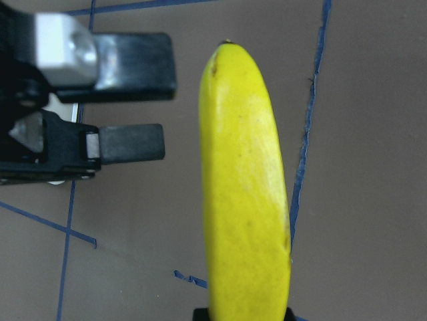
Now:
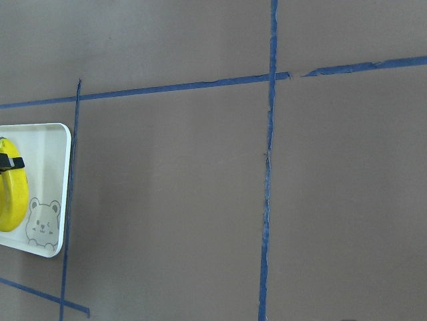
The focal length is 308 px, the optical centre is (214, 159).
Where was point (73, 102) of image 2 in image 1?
[88, 16]
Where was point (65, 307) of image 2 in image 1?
[70, 236]
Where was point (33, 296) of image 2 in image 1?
[39, 224]
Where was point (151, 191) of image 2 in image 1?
[171, 118]
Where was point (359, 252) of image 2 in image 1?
[413, 195]
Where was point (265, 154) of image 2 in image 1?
[311, 78]
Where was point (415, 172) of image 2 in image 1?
out of view
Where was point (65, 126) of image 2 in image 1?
hidden
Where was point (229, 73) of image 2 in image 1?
out of view
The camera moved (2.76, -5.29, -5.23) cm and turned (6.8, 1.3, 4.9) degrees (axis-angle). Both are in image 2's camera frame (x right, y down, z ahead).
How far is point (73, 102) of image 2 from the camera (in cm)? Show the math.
Same point in image 1: (88, 16)
Lens distortion: small
Corrected for the turn = (88, 16) rotated by (-6.8, -1.3, -4.9) degrees = (76, 68)
Shift in y = 68 - 102 = -34 px
Pixels from centre = 68 - 159 = -91 px
Depth = (focal length * move down - pixels from centre * move ahead) / shift = (308 * (-5.29) - (-91) * (-5.23)) / (-34) = (-1629.32 - 475.93) / (-34) = -2105.25 / (-34) = 61.9 cm
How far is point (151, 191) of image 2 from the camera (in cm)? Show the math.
Same point in image 1: (171, 118)
Lens distortion: small
Corrected for the turn = (171, 118) rotated by (-6.8, -1.3, -4.9) degrees = (162, 159)
Shift in y = 159 - 191 = -32 px
Pixels from centre = 159 - 159 = 0 px
Depth = (focal length * move down - pixels from centre * move ahead) / shift = (308 * (-5.29) - 0 * (-5.23)) / (-32) = (-1629.32 - 0) / (-32) = -1629.32 / (-32) = 50.9 cm
